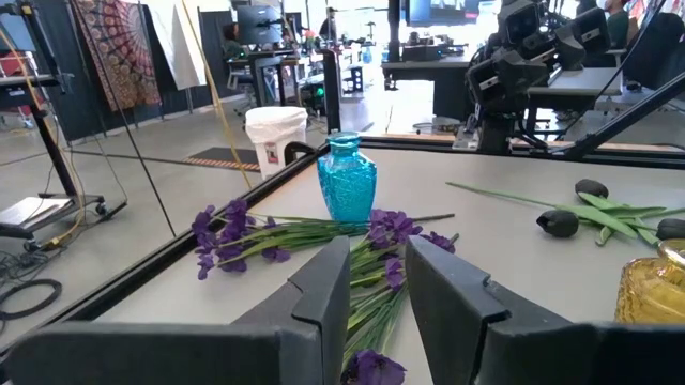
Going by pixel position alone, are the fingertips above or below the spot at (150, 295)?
Above.
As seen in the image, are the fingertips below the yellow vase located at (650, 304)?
No.
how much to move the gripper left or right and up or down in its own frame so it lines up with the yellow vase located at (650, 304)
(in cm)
19.9 centimetres to the right, then 9.5 centimetres down.
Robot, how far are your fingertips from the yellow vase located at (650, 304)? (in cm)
24.2 centimetres.
